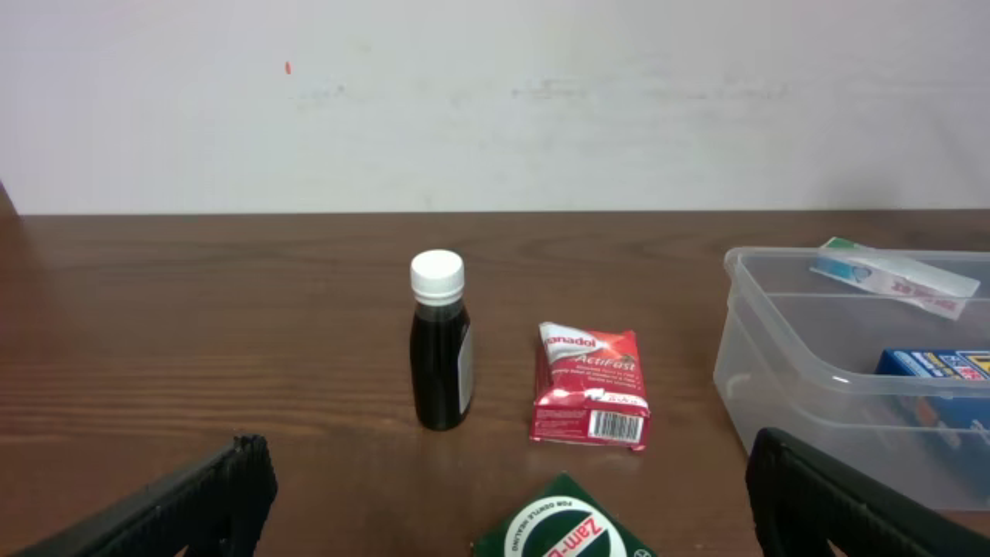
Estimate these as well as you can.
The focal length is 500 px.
Prompt: How wide does the hand have to open to take the bottle at pixel 441,362 in cm?
Response: 3.6

Prompt: What distance is the bottle at pixel 441,362 from the camera at in cm?
Response: 29.3

Prompt: What is the distance between the camera and the container at pixel 905,446 in cm?
Response: 23.2

